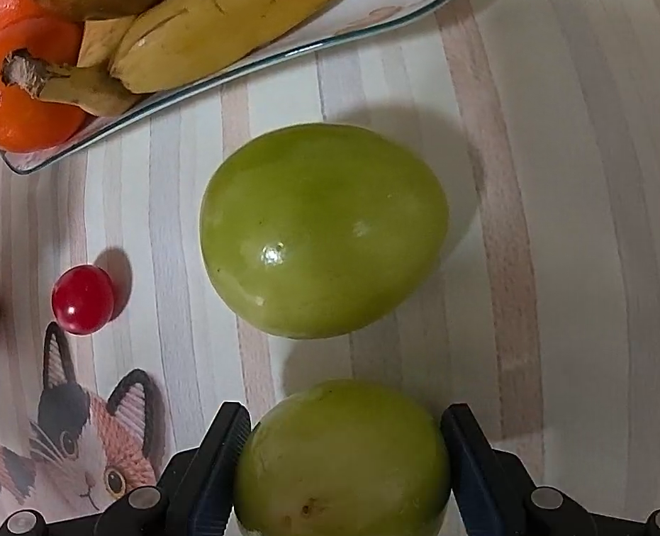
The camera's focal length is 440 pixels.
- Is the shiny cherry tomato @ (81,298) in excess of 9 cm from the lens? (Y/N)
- Y.
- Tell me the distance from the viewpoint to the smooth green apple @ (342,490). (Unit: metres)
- Looks like 0.076 m.
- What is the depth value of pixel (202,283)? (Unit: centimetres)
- Maybe 15.5 cm.
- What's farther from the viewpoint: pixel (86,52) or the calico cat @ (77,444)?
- The calico cat @ (77,444) is the more distant one.
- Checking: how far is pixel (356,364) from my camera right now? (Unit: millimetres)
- Somewhere near 133 mm.
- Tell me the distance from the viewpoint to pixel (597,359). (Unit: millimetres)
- Around 107 mm.
